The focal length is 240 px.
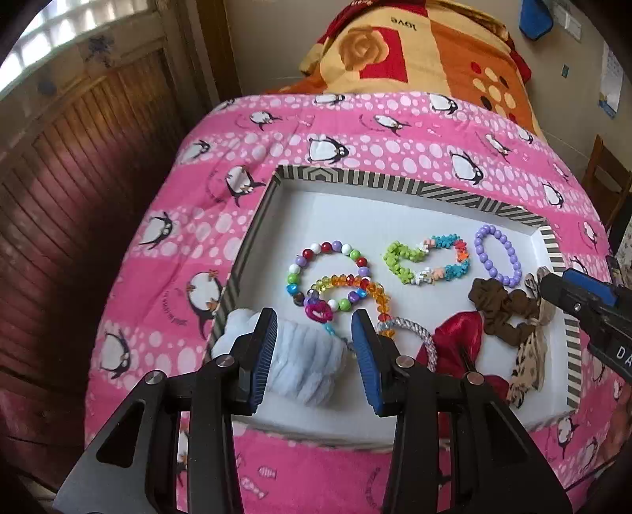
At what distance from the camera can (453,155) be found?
274mm

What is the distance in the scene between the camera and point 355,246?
219mm

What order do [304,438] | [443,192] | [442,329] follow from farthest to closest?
[443,192], [442,329], [304,438]

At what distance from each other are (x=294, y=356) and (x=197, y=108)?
2.023ft

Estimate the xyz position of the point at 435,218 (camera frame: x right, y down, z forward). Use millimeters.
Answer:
(130, -43, 232)

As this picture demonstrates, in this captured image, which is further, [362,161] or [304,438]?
[362,161]

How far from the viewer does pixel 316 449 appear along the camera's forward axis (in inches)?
5.31

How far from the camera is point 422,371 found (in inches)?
2.76

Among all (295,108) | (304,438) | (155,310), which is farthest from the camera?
(295,108)

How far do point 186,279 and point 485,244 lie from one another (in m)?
0.30

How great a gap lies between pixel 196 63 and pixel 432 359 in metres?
0.70

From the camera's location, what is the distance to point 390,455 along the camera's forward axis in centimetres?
12.7

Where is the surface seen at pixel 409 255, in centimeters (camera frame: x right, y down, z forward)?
(8.6, -0.3, 20.5)

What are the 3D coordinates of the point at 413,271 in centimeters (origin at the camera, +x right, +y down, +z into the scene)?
(8.9, 1.1, 20.3)

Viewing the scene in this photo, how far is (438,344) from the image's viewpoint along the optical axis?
0.16m

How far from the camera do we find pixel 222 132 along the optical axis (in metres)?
0.31

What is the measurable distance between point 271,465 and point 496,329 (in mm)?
209

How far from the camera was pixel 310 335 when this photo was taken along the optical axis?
143 millimetres

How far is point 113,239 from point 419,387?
1.501 ft

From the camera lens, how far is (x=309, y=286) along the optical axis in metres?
0.20

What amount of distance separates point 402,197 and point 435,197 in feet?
0.12

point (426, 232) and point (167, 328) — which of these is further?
point (426, 232)

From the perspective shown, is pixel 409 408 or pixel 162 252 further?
pixel 162 252
